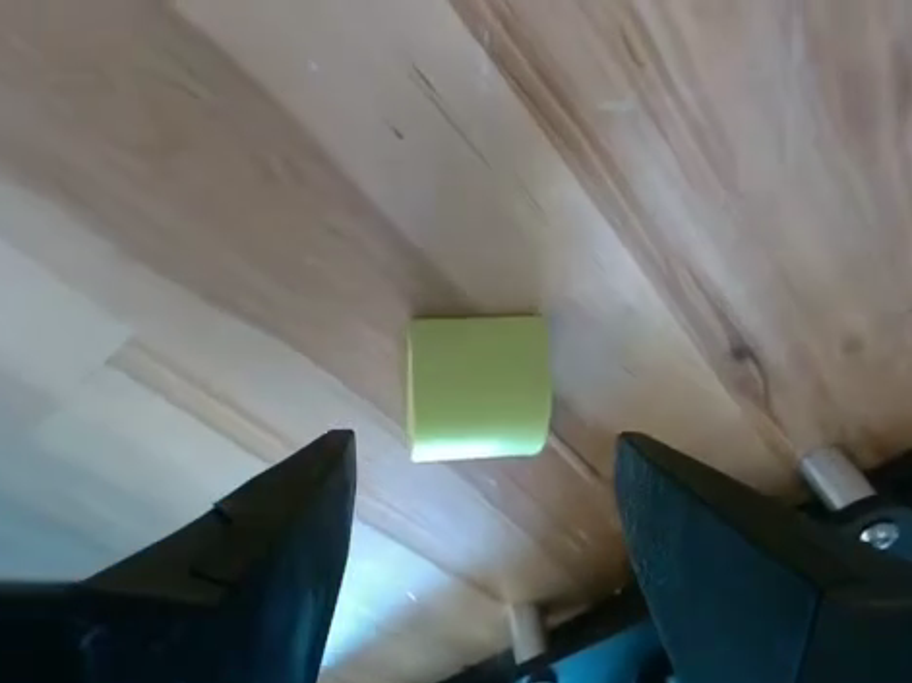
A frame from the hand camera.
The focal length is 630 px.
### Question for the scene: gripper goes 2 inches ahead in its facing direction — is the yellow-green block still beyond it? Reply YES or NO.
NO

